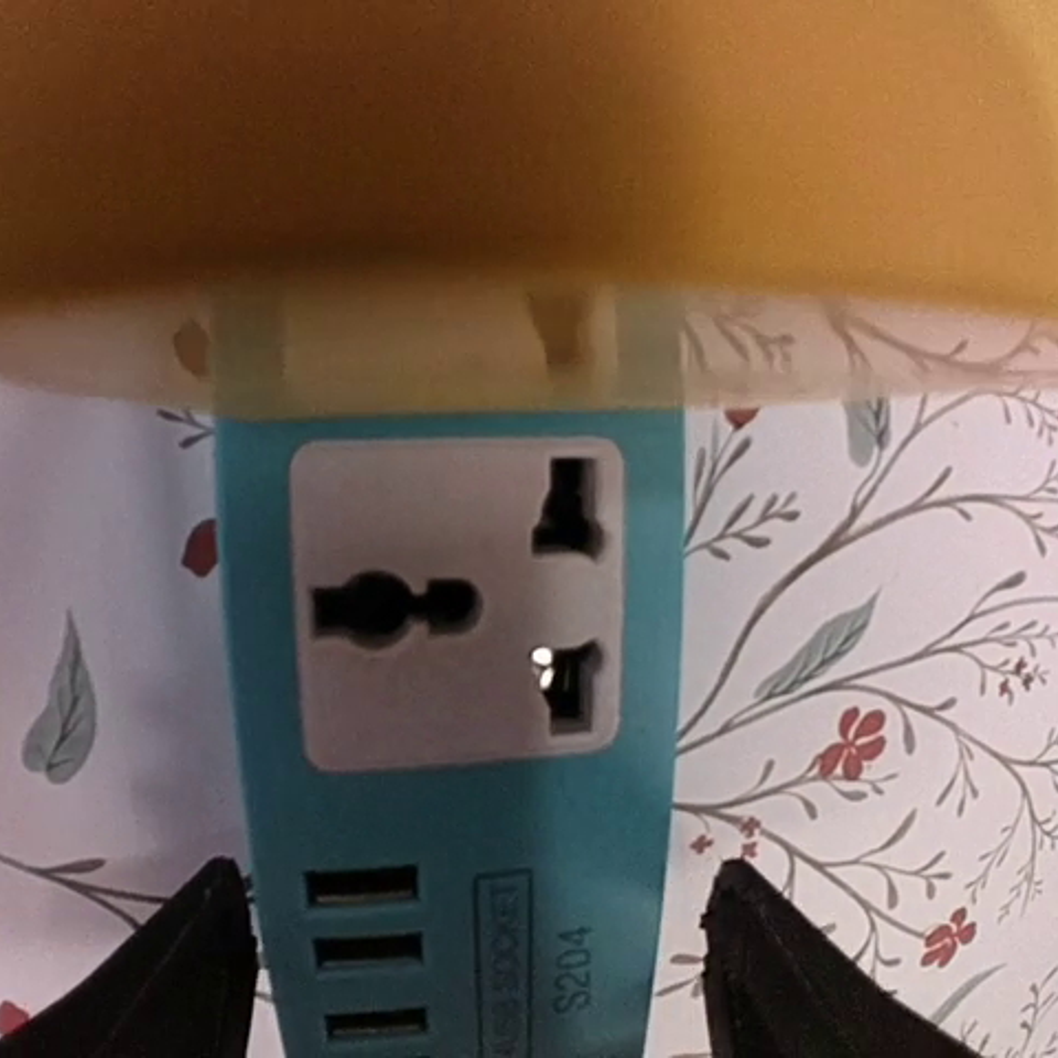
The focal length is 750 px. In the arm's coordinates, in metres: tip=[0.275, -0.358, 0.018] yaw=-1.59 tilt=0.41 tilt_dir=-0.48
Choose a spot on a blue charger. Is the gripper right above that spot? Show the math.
Blue charger: pixel (461, 854)
Where the gripper would land: (478, 906)
Gap right in the image ≈ -0.004 m
Gap up in the image ≈ 0.017 m
Image right, in the arm's axes = (cos(yaw), sin(yaw)) = (cos(-1.59), sin(-1.59)) = (-0.019, -1.000)
Image up, in the arm's axes = (-sin(yaw), cos(yaw)) = (1.000, -0.019)
Move = gap right × image right + gap up × image up = -0.004 × (-0.019, -1.000) + 0.017 × (1.000, -0.019) = (0.017, 0.004) m
Target = tip + move = (0.275, -0.358) + (0.017, 0.004) = (0.292, -0.354) m
Length of the move = √(0.017² + 0.004²) = 0.017 m
Lined up (within 0.02 m)? 0.017 < 0.02, so yes
